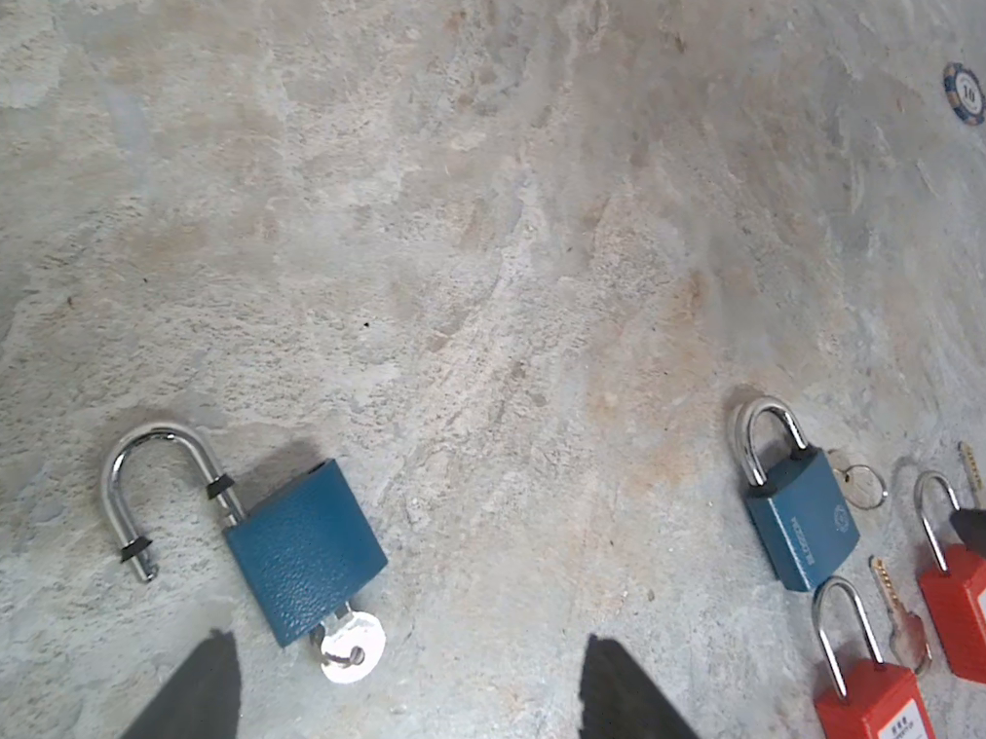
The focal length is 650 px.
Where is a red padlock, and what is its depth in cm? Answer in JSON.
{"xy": [873, 715], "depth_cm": 25.4}
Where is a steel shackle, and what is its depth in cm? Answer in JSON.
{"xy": [834, 581], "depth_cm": 27.7}
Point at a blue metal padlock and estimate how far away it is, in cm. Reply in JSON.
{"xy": [795, 499], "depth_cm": 26.7}
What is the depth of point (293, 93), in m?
0.230
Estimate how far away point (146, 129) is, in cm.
20.6
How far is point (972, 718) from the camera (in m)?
0.308
